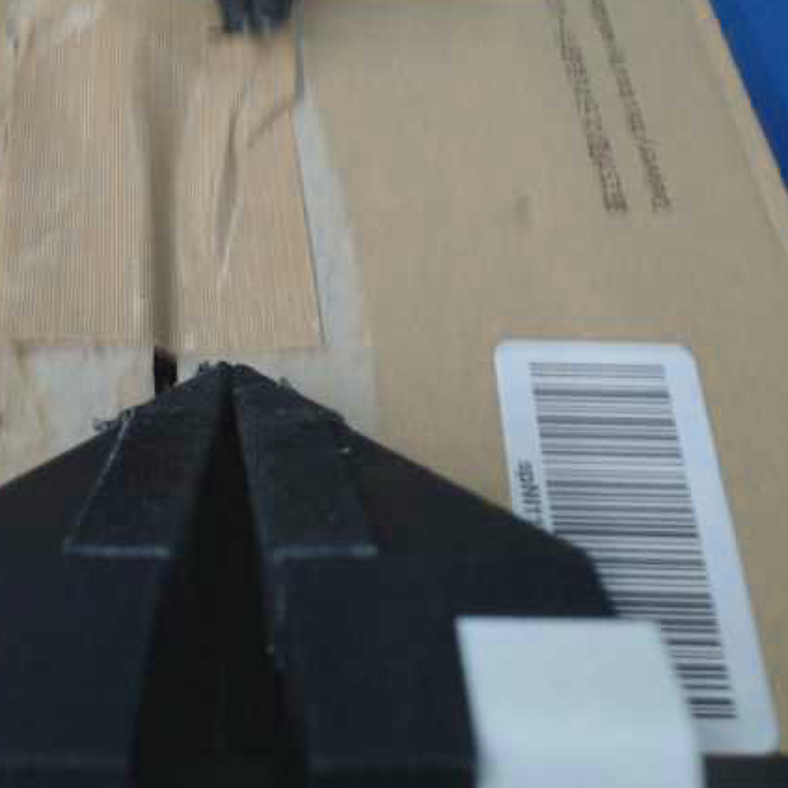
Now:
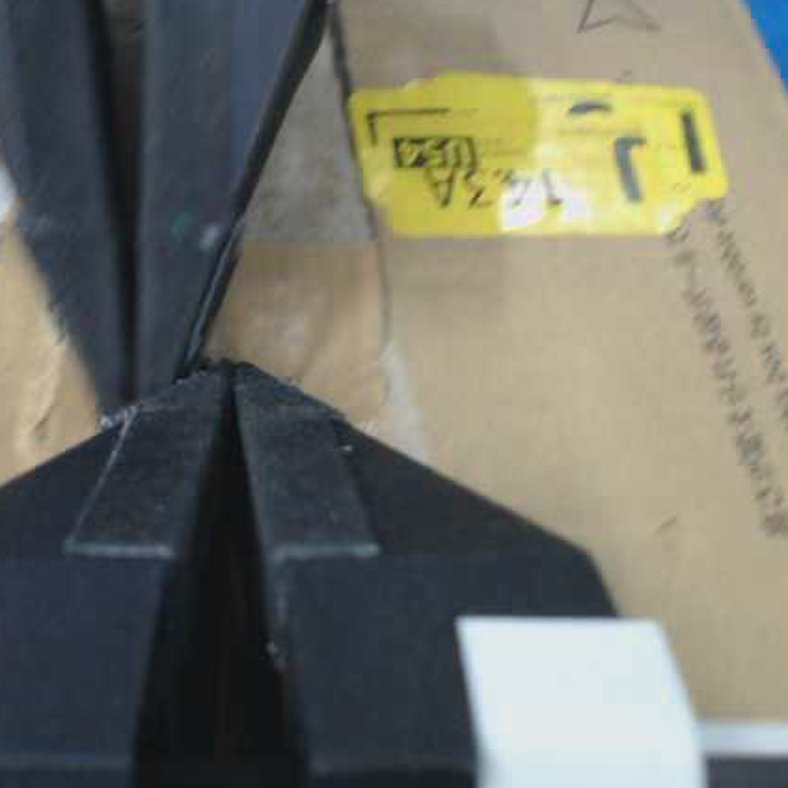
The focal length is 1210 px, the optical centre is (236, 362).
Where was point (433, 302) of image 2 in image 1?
[338, 42]
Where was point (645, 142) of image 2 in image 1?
out of view
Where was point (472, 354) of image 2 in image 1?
[369, 82]
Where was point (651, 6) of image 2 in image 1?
out of view
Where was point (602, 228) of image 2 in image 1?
out of view
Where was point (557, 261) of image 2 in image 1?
[448, 13]
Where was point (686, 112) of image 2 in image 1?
out of view
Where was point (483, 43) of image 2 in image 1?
out of view
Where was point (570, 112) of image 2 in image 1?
out of view
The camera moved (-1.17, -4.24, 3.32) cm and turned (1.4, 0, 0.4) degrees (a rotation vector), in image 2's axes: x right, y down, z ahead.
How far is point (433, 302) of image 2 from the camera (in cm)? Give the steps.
Same point in image 1: (338, 42)
Lens distortion: small
Without the rotation = (338, 42) rotated by (-1.4, 0, -0.4) degrees = (335, 73)
Shift in y = 73 - 302 = -229 px
Pixels from centre = 73 - 362 = -289 px
Depth = (focal length × move down - pixels from centre × move ahead) / shift = (1210 × (-4.24) - (-289) × 3.32) / (-229) = (-5130.4 - (-959.48)) / (-229) = -4170.92 / (-229) = 18.2 cm
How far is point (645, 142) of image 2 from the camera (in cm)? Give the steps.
Same point in image 1: out of view, so can't triangulate
Depth by eye ≈ 20.2 cm
